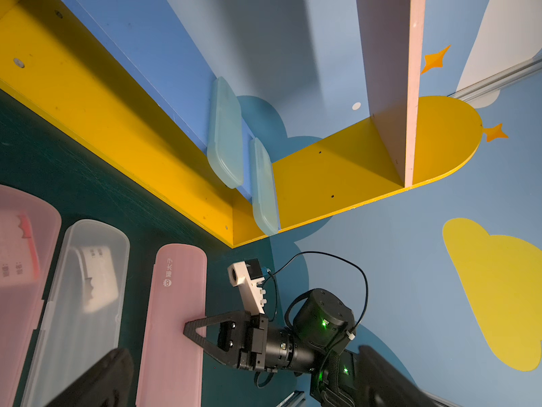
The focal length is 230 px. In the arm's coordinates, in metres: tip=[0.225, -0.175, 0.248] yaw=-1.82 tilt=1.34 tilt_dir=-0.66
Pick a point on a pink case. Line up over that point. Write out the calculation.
Pink case: pixel (172, 356)
Going straight down, the gripper lands at: (9, 377)
Offset right in the image ≈ 0.141 m
Offset up in the image ≈ 0.028 m
Image right, in the arm's axes = (cos(yaw), sin(yaw)) = (cos(-1.82), sin(-1.82)) = (-0.247, -0.969)
Image up, in the arm's axes = (-sin(yaw), cos(yaw)) = (0.969, -0.247)
Move = offset right × image right + offset up × image up = 0.141 × (-0.247, -0.969) + 0.028 × (0.969, -0.247) = (-0.008, -0.144) m
Goal = tip + move = (0.225, -0.175) + (-0.008, -0.144) = (0.217, -0.319) m
Length of the move = √((-0.008)² + (-0.144)²) = 0.144 m
Lined up before the move (within 0.02 m)? 0.144 ≥ 0.02, so no
